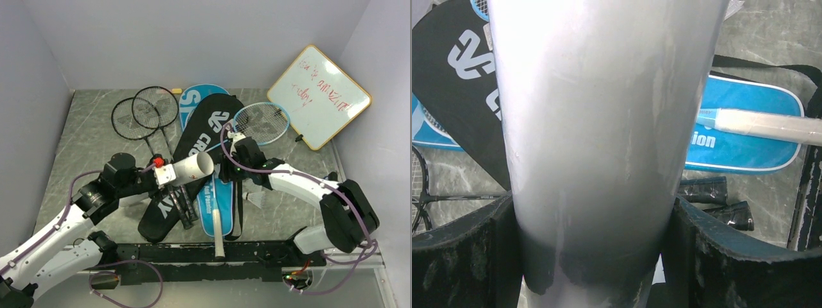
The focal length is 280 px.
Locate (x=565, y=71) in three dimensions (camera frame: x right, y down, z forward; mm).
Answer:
(-12, -18, 61)

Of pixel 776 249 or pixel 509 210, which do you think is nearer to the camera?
pixel 776 249

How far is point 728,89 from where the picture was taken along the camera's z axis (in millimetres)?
328

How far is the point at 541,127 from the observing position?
0.07 m

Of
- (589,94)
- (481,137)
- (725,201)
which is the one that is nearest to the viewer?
(589,94)

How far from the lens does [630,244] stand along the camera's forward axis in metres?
0.09

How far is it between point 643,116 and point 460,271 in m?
0.06

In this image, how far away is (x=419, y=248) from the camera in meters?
0.06

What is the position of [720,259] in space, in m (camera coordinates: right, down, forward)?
(0.024, 0.025, 0.065)

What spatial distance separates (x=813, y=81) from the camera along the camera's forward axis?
0.32m

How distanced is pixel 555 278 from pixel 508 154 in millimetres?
48

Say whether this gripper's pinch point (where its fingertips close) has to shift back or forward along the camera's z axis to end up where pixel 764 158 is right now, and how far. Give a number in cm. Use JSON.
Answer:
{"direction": "forward", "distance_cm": 15.0}

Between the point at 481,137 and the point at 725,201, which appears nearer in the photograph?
the point at 725,201

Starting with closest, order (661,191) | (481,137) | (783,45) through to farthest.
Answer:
(661,191), (783,45), (481,137)

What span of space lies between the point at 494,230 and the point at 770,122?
28.8cm

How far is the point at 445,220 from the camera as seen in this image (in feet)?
1.30

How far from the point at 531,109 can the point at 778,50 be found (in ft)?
1.23

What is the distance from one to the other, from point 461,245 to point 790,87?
0.36m

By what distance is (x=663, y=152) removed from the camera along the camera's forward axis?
0.08 meters

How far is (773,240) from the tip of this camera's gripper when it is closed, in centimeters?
23.6

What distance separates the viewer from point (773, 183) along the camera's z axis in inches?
12.06

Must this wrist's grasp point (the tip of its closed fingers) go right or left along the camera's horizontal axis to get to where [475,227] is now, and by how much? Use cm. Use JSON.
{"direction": "left", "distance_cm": 3.2}

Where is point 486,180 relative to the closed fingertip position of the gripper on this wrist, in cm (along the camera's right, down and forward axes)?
(-18.1, 2.1, 25.0)

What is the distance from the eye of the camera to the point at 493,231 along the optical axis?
0.290 feet

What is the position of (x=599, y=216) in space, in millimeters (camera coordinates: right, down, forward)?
(-5, 18, 81)

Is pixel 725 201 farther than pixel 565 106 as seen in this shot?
Yes

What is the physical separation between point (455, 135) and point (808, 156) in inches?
18.29
